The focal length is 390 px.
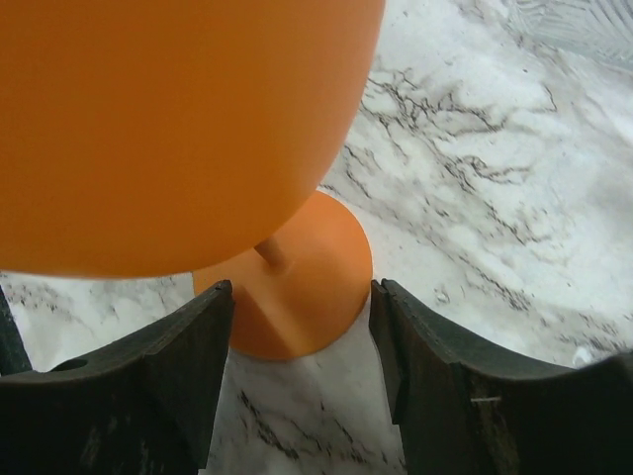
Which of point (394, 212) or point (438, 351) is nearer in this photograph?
point (438, 351)

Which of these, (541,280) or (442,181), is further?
(442,181)

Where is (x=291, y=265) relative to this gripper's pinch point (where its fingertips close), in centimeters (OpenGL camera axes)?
(-0.5, 0.9, -0.5)

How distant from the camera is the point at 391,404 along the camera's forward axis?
11.6 centimetres

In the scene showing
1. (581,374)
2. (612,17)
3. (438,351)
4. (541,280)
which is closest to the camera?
(581,374)

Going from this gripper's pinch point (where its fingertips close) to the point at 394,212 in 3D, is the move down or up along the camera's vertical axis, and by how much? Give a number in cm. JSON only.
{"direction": "up", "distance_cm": 3.1}

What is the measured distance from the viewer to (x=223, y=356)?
129mm

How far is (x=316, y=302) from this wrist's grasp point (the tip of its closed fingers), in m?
0.006

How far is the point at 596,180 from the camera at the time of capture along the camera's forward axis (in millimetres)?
162

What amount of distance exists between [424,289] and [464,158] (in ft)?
0.208

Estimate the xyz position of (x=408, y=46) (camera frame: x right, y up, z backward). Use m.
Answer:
(0.047, 0.101, -0.200)

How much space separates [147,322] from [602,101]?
0.224 m

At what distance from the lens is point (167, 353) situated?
8.4 cm

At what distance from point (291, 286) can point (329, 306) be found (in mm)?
17

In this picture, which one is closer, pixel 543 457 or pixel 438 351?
pixel 543 457

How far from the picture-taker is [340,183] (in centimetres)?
17.4

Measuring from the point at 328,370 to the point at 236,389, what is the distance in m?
0.036

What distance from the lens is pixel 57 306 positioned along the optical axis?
16.7 centimetres

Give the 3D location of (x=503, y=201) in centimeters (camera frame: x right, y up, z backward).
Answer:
(7.8, 1.6, -16.3)

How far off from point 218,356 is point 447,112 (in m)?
0.147

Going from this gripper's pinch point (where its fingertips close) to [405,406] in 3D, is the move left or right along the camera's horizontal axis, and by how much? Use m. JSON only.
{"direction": "right", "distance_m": 0.028}

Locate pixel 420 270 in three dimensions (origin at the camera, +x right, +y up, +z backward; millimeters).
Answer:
(41, -12, -155)

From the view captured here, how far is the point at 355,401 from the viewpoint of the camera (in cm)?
14.0

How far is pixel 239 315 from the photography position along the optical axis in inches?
5.98

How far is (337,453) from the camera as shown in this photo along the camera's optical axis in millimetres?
134

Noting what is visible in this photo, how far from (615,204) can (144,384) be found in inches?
7.12

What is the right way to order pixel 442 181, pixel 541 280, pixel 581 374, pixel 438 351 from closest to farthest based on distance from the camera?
1. pixel 581 374
2. pixel 438 351
3. pixel 541 280
4. pixel 442 181
